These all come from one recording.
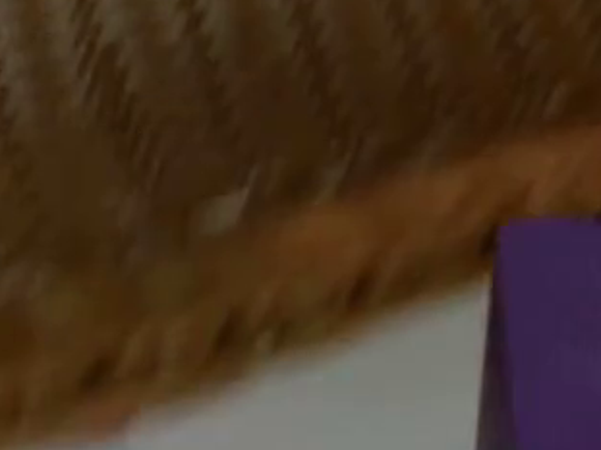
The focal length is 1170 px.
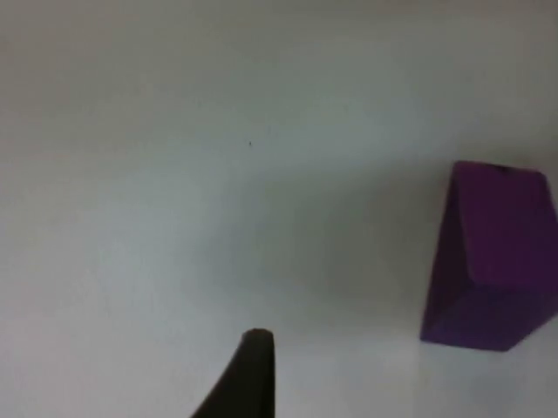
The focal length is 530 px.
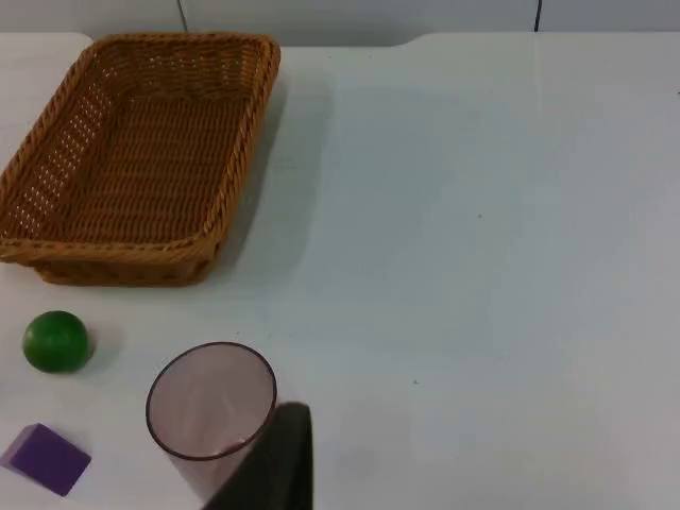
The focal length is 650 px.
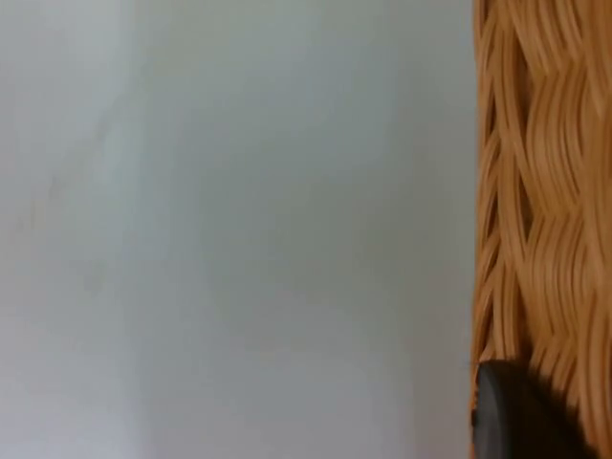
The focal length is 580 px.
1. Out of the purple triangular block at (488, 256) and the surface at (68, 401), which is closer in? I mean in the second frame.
the purple triangular block at (488, 256)
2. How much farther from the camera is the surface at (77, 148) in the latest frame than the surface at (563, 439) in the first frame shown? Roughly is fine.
7 cm
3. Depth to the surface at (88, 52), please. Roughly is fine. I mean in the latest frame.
20 cm
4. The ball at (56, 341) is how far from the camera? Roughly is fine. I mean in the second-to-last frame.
45 cm
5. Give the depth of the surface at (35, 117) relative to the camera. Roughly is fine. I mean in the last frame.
19 cm
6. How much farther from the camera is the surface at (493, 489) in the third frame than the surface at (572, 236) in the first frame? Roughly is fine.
26 cm
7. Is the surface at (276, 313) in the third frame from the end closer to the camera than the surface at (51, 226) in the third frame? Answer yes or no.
yes
